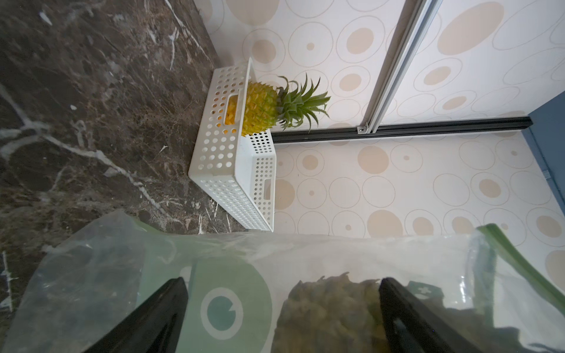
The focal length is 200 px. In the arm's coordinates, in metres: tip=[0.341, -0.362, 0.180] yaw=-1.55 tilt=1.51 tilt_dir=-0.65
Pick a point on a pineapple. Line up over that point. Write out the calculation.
Pineapple: at (273, 106)
Going straight down, the gripper lands at: (280, 287)
Offset right in the picture ≈ 0.187 m (measured parallel to the ground, though from here the point appears left of the landing spot)
Offset up in the picture ≈ 0.282 m
Picture right, in the arm's axes = (cos(yaw), sin(yaw)) = (cos(-1.55), sin(-1.55)) = (0.021, -1.000)
Picture up, in the arm's axes = (-sin(yaw), cos(yaw)) = (1.000, 0.021)
Move = offset right × picture right + offset up × picture up = 0.187 × (0.021, -1.000) + 0.282 × (1.000, 0.021) = (0.286, -0.181) m
Goal = tip + move = (0.341, -0.362) + (0.286, -0.181) = (0.627, -0.543) m
Length of the move = √(0.286² + (-0.181)²) = 0.338 m
Lined up before the move (within 0.02 m)? 0.338 ≥ 0.02, so no
